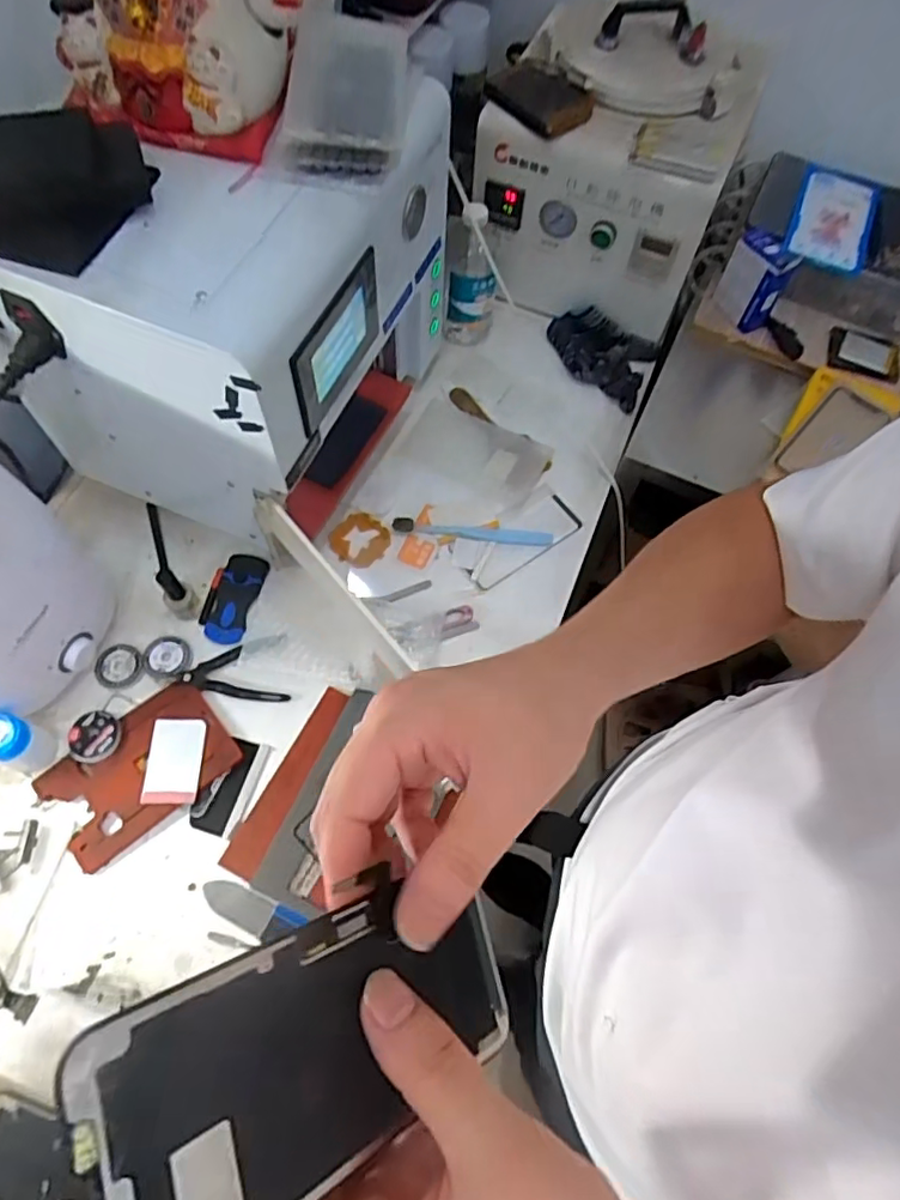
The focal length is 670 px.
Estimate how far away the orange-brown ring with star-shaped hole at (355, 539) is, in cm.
78.0
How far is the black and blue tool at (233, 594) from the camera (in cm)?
73.5
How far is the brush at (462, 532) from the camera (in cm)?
77.9
